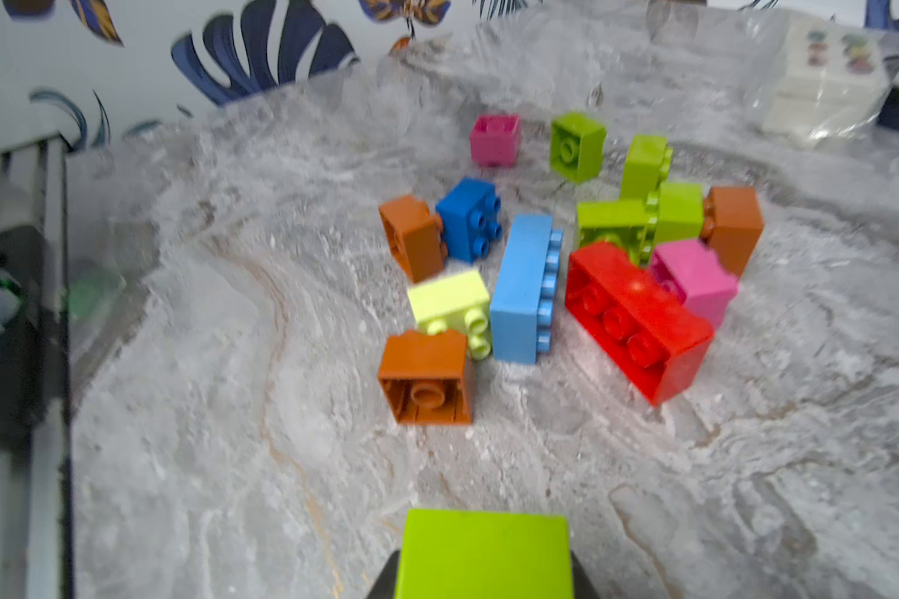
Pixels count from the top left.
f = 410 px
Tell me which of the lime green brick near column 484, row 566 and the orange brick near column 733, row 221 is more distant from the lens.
the orange brick

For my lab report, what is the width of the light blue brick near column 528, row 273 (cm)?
2.4 cm

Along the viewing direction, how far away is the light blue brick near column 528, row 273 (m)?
0.169 m

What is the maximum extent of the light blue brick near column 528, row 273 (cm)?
6.6 cm

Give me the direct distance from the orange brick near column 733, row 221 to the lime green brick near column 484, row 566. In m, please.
0.179 m

